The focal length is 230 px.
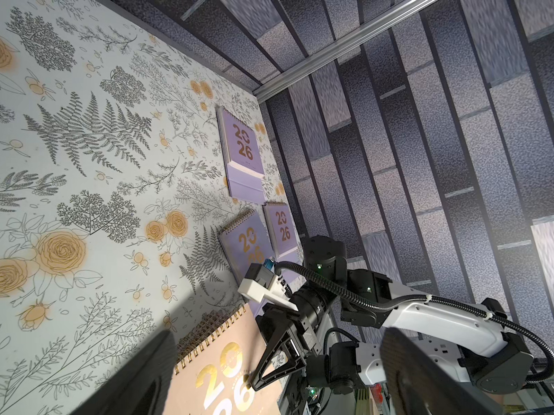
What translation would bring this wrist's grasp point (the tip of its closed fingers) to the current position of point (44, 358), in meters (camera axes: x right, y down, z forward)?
(-0.202, 0.073, 0.107)

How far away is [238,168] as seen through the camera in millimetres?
561

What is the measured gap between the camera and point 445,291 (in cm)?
73.0

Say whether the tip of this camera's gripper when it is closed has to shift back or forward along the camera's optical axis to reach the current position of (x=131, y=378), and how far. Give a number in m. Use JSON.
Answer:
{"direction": "back", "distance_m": 0.023}

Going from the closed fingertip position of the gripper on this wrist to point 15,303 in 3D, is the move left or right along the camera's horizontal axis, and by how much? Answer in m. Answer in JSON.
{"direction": "left", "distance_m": 0.220}

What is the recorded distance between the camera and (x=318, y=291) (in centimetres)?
38.6

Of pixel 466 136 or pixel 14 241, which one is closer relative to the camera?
pixel 14 241

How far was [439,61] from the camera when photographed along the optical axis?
664 millimetres

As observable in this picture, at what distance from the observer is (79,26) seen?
0.310 m

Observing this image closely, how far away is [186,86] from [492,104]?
2.566 feet

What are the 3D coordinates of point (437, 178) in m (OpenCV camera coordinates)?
(0.479, -0.082, 0.697)

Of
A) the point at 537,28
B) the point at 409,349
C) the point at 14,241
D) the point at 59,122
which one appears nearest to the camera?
the point at 409,349

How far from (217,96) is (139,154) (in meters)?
0.311

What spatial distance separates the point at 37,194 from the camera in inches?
8.90

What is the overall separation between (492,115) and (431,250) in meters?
0.387

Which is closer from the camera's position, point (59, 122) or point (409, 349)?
point (409, 349)

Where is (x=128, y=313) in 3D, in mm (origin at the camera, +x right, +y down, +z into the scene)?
(-173, 115, 270)

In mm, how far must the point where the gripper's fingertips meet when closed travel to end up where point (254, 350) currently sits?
307

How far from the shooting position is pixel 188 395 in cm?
25.6

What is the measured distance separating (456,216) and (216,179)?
0.693 metres

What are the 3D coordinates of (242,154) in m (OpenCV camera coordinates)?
(-0.086, -0.125, 0.584)

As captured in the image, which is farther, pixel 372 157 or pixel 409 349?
pixel 372 157

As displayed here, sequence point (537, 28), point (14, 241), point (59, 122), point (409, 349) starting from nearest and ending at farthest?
1. point (409, 349)
2. point (14, 241)
3. point (59, 122)
4. point (537, 28)

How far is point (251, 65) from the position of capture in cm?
70.9

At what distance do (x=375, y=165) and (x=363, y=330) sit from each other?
556mm

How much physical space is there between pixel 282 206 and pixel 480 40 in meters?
0.682

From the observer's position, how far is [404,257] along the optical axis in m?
0.761
